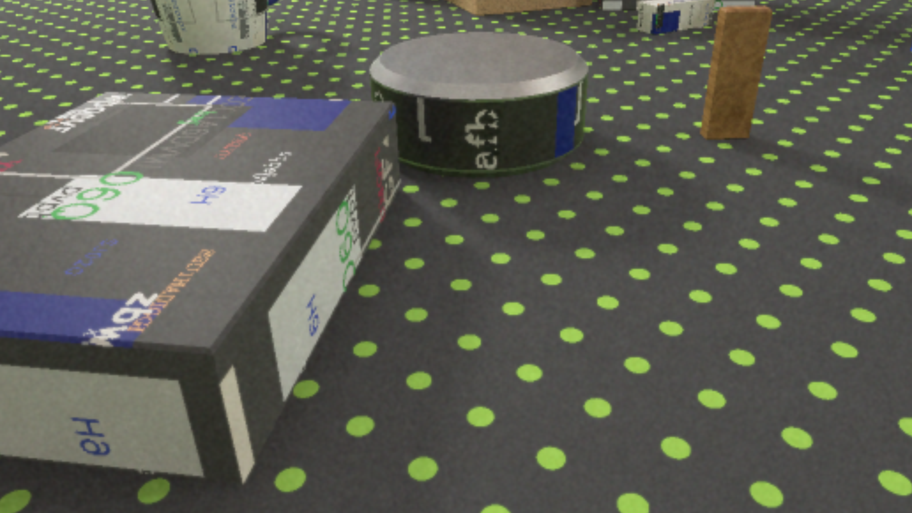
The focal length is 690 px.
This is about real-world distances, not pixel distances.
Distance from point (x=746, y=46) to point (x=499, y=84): 10cm
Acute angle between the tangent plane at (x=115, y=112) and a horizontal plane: 0 degrees
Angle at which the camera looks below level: 31 degrees
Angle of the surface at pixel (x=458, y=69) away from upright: 90 degrees
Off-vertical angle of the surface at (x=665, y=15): 1 degree
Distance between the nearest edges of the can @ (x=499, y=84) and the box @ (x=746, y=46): 5cm
